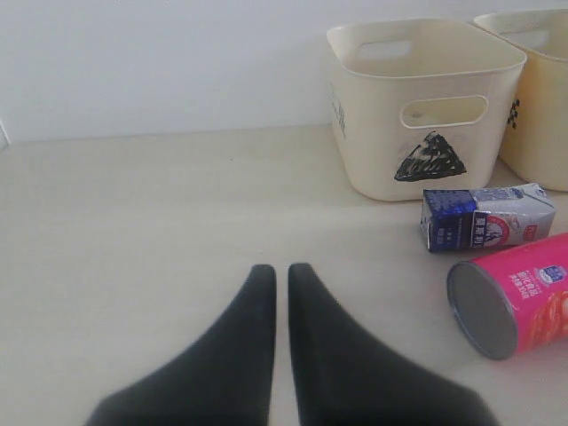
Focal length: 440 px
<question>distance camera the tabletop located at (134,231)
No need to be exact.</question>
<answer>19 inches.</answer>
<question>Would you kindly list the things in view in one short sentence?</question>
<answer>There are two cream bins, a blue and silver carton, a pink cylindrical container and dark gripper fingers on a pale tabletop.</answer>
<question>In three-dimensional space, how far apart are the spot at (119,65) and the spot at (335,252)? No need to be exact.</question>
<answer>17 inches.</answer>
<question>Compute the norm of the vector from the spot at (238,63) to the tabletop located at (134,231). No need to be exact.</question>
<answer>12 inches.</answer>
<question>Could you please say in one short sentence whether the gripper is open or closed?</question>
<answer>The gripper looks nearly closed, with just a narrow gap between its fingers.</answer>
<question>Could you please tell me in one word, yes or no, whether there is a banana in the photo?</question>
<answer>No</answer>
